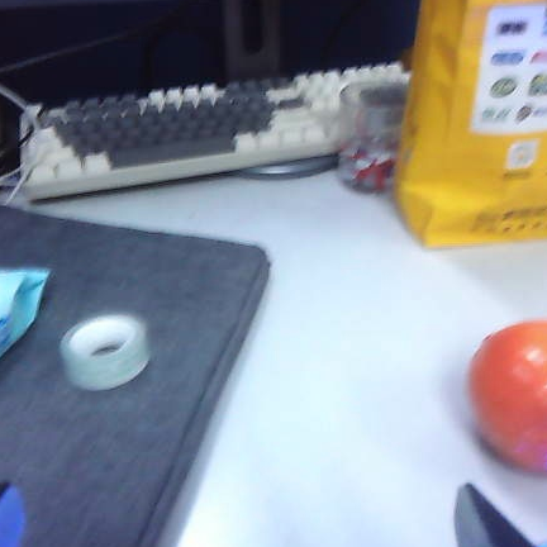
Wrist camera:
* **the bag at (534, 47) lateral offset from jaws (millimetres; count right as positive):** +164
* **the bag at (534, 47) camera range (millimetres):** 374
* **the bag at (534, 47) offset above or below gripper aim (wrist camera) (millimetres; use signs: + is up):** +19
